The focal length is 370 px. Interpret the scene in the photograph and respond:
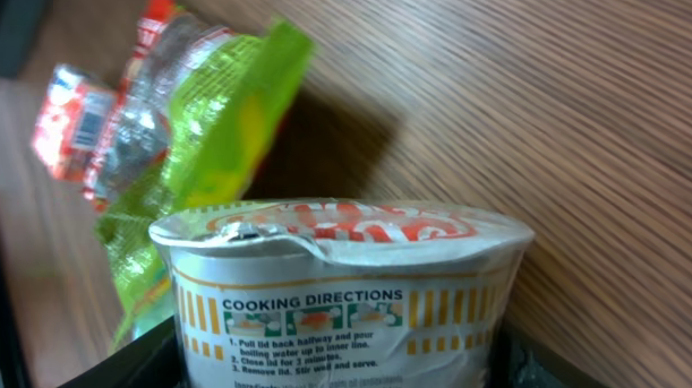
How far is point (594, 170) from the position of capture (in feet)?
0.373

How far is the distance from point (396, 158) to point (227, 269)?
0.101m

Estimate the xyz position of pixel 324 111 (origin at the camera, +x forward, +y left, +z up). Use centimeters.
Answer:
(16.9, 1.0, 3.8)

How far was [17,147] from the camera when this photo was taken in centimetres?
37.6

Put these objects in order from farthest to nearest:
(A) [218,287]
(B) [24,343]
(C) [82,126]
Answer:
(B) [24,343], (C) [82,126], (A) [218,287]

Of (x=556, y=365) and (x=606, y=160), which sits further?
(x=606, y=160)

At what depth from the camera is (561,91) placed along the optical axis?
0.120 meters

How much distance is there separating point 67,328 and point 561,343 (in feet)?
1.108

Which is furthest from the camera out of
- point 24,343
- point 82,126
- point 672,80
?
point 24,343

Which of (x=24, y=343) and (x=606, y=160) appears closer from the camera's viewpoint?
(x=606, y=160)

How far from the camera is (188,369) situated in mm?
68

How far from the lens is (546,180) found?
0.120 m

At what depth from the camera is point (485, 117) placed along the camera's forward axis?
13.2cm

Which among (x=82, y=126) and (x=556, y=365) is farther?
(x=82, y=126)

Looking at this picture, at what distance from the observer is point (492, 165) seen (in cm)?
12.9

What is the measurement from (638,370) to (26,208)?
46.4 centimetres

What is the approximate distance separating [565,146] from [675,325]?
0.057 metres

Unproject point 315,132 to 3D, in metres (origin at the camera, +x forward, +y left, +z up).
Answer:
(0.170, 0.014, 0.028)

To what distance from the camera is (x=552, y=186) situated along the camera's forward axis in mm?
119

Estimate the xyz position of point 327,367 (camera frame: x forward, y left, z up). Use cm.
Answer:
(6.3, 0.3, -3.0)

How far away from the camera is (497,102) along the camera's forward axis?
0.427 ft
